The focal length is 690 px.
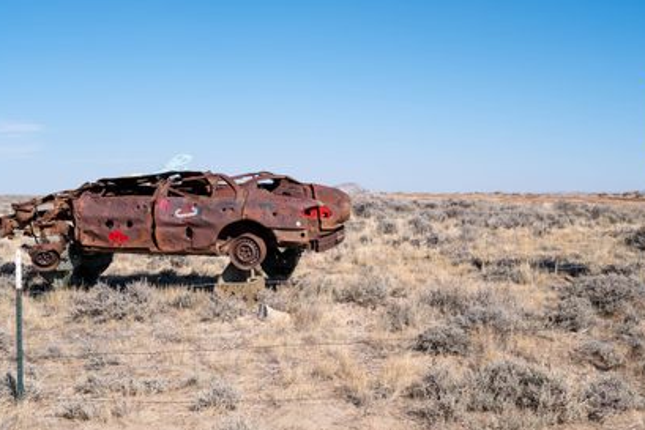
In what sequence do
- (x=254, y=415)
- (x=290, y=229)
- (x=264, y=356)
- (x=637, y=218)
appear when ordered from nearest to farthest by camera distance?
(x=254, y=415) < (x=264, y=356) < (x=290, y=229) < (x=637, y=218)

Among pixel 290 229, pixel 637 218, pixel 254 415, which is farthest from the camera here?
pixel 637 218

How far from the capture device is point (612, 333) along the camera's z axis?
29.9ft

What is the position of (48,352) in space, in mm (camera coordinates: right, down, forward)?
(-3330, 1672, 8728)

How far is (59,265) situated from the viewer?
38.1 feet

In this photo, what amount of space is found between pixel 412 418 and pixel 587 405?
5.39ft

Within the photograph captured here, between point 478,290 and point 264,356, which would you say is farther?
point 478,290

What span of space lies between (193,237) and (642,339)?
670cm

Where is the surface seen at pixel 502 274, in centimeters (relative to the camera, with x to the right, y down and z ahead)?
(362, 121, 1363)

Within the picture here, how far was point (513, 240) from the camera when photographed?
1988 centimetres

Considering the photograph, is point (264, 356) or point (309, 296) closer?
point (264, 356)

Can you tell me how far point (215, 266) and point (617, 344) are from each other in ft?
30.4

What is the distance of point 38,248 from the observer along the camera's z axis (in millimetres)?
11563

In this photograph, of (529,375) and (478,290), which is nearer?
(529,375)

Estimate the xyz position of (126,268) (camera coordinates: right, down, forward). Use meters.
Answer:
(-4.21, 1.16, 15.32)

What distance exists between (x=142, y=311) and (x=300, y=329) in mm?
2554

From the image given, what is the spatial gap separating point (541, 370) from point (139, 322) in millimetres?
6069

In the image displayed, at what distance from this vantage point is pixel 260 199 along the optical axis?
430 inches

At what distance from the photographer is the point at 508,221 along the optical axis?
25478 mm

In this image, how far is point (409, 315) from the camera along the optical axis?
994cm

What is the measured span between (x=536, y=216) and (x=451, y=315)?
18630 millimetres

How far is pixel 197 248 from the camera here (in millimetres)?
11011

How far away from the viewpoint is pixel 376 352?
864 centimetres
